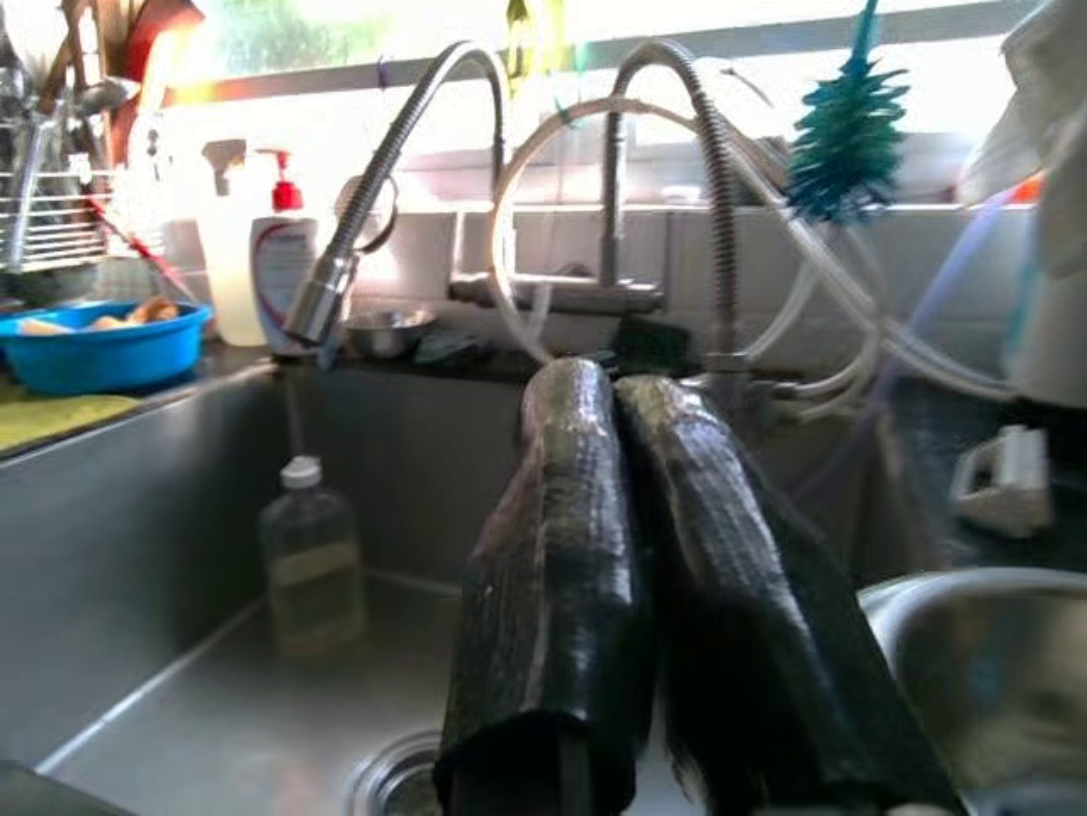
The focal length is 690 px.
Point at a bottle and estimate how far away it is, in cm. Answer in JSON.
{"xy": [308, 527], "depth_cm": 55.1}
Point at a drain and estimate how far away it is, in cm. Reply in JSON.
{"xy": [391, 782], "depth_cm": 44.5}
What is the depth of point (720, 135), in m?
0.364
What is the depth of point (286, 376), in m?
0.637
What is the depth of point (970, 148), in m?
0.477
